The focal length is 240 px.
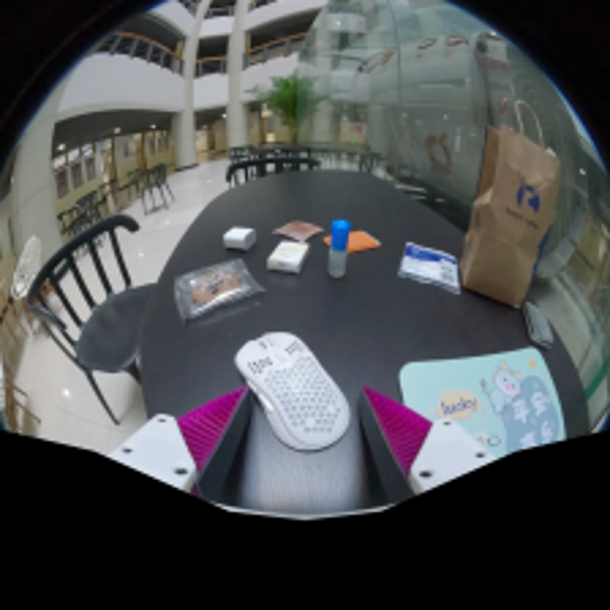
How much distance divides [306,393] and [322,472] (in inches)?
2.68

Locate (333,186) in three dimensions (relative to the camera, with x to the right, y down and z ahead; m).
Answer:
(0.105, -0.438, 0.811)

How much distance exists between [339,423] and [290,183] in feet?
2.872

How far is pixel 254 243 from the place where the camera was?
434 millimetres

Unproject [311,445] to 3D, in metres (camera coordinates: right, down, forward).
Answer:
(0.005, 0.108, 0.160)

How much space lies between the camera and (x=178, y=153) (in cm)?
552.9

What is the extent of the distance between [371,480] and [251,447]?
0.101 meters

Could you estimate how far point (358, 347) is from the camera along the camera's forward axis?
25.0cm

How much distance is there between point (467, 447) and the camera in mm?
69

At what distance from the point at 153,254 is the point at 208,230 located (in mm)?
2217

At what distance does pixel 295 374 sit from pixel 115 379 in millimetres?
1445

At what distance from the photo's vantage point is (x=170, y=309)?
294 mm

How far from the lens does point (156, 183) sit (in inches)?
118.75

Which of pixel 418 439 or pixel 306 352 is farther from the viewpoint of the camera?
pixel 306 352

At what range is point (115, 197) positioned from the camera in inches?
159.98

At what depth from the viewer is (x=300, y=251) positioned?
374 millimetres

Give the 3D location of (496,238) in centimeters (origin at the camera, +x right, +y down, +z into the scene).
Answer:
(28.3, -9.7, 25.4)

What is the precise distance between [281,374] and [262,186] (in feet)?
2.668

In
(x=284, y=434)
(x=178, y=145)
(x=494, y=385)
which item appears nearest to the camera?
(x=284, y=434)

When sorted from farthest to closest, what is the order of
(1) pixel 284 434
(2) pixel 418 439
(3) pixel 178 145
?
(3) pixel 178 145 > (1) pixel 284 434 > (2) pixel 418 439

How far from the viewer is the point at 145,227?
110.89 inches

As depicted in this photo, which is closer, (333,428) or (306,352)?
(333,428)
